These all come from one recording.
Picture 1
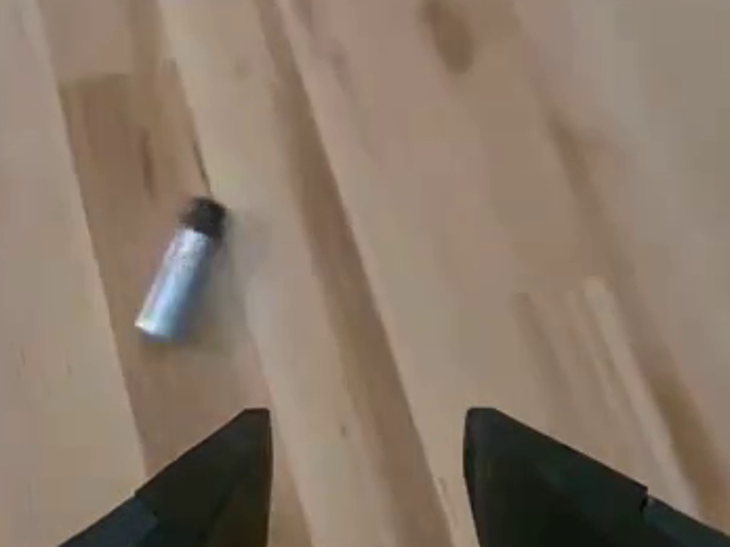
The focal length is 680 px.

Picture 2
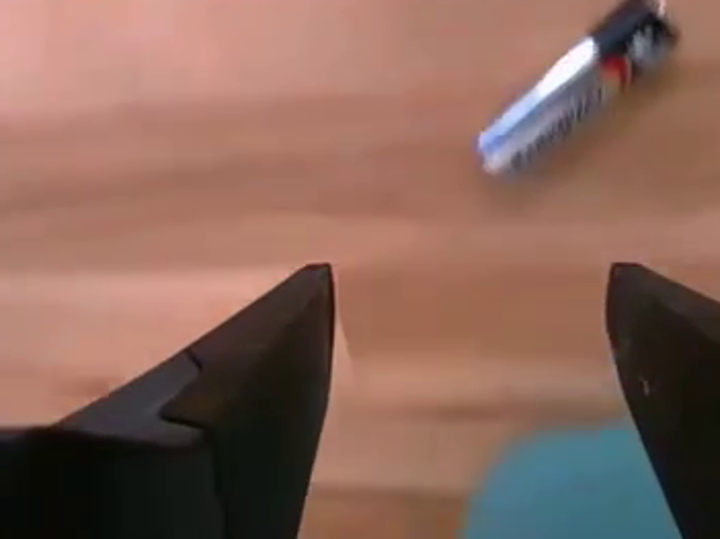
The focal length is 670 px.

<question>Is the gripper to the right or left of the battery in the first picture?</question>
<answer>right</answer>
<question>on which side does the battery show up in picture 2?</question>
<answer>right</answer>
